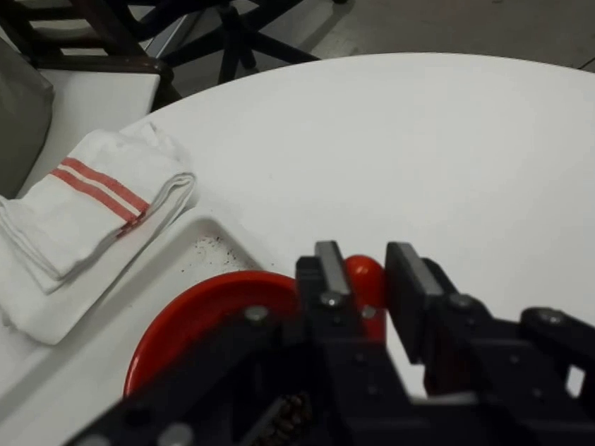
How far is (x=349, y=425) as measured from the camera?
0.08 m

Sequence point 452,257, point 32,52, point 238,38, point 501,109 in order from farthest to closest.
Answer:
1. point 238,38
2. point 32,52
3. point 501,109
4. point 452,257

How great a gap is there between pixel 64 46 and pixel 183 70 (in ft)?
2.71

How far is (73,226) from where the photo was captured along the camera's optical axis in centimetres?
42.5

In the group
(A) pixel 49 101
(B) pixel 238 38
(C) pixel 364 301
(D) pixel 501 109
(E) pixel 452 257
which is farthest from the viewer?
(B) pixel 238 38

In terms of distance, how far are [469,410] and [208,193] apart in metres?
0.41

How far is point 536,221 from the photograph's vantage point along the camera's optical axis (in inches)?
15.66

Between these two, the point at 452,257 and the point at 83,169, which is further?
the point at 83,169

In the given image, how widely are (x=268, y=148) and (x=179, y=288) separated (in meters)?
0.16

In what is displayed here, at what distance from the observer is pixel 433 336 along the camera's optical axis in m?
0.13

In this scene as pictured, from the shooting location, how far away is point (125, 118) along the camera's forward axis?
0.79 meters

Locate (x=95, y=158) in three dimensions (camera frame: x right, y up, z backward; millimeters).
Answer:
(-193, 62, -484)

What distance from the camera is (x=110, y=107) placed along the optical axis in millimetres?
811

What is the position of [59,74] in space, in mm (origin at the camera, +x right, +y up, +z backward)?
(-425, 266, -900)

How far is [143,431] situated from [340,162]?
15.49 inches

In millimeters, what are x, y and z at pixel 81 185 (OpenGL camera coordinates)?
(-200, 35, -468)

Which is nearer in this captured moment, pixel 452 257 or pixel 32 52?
pixel 452 257

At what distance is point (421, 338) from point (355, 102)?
379mm

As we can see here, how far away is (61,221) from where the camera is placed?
17.13 inches

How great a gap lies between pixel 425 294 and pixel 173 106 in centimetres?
46.3

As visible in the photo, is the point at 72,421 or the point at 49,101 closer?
the point at 72,421

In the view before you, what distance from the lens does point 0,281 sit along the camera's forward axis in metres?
0.42

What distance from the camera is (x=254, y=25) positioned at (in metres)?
1.44
